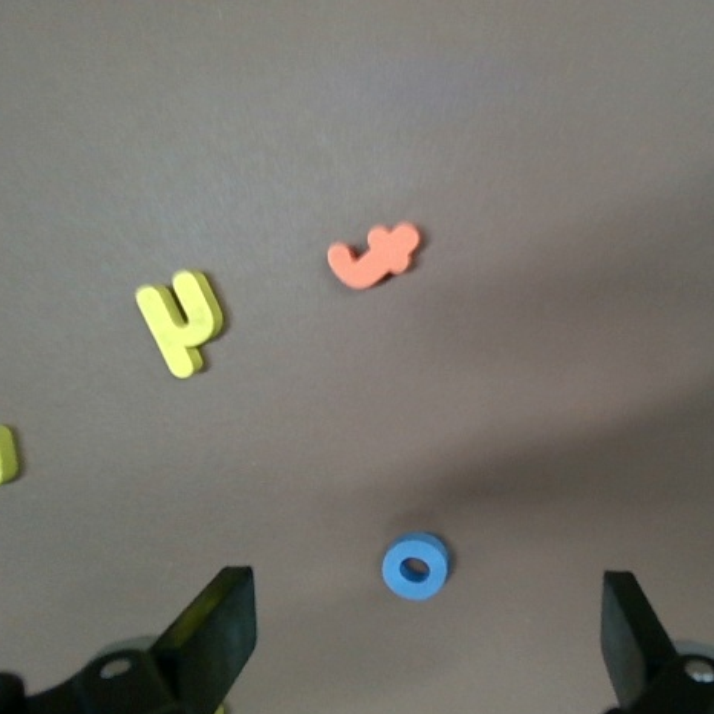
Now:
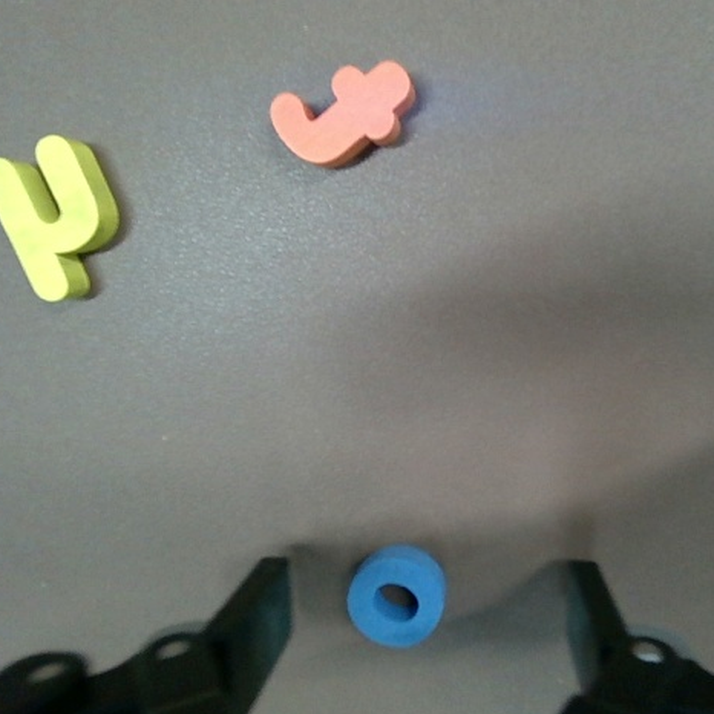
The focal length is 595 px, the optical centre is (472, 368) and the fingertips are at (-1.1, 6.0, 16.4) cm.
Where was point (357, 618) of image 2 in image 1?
[389, 580]
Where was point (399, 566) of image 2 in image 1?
[417, 546]
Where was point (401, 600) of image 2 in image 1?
[417, 568]
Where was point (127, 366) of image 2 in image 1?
[228, 416]
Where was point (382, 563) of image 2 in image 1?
[405, 543]
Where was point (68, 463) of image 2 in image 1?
[187, 481]
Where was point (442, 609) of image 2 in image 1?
[446, 574]
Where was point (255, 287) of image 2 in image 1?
[314, 362]
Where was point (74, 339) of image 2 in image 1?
[193, 399]
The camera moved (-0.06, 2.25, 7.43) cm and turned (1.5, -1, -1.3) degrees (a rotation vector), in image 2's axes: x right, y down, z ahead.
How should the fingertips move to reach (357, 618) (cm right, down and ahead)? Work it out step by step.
In image 1: (389, 580)
Lens distortion: small
With the camera's turn undone = (389, 580) rotated by (-1.5, 1, 1.3) degrees = (394, 595)
Parallax in x = 394 - 357 = 37 px
Pixels from centre = 394 - 472 = -78 px
Depth = (focal length · move right - pixels from centre · move ahead) / parallax = (595 · (-0.06) - (-78) · 7.43) / 37 = (-35.7 - (-579.54)) / 37 = 543.84 / 37 = 14.7 cm
Right of the camera = (x - centre x) · depth / focal length = (357 - 472) · 14.7 / 595 = -2.8 cm
Down from the camera = (y - centre y) · depth / focal length = (618 - 368) · 14.7 / 595 = 6.2 cm
Offset = (right, down, depth) - fingertips = (-2.8, 6.2, 14.7) - (-1.1, 6.0, 16.4) = (-1.7, 0.2, -1.7) cm
Would closing now pinch that exact spot? yes
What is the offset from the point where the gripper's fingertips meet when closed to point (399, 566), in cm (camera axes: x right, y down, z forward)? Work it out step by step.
In image 1: (417, 546)
Lens distortion: small
With the camera's turn undone = (417, 546) rotated by (-1.5, 1, 1.3) degrees = (423, 562)
Parallax in x = 423 - 399 = 24 px
Pixels from centre = 423 - 472 = -49 px
Depth = (focal length · move right - pixels from centre · move ahead) / parallax = (595 · (-0.06) - (-49) · 7.43) / 24 = (-35.7 - (-364.07)) / 24 = 328.37 / 24 = 13.7 cm
Right of the camera = (x - centre x) · depth / focal length = (399 - 472) · 13.7 / 595 = -1.7 cm
Down from the camera = (y - centre y) · depth / focal length = (566 - 368) · 13.7 / 595 = 4.6 cm
Offset = (right, down, depth) - fingertips = (-1.7, 4.6, 13.7) - (-1.1, 6.0, 16.4) = (-0.6, -1.4, -2.7) cm
Would closing now pinch that exact spot? maybe
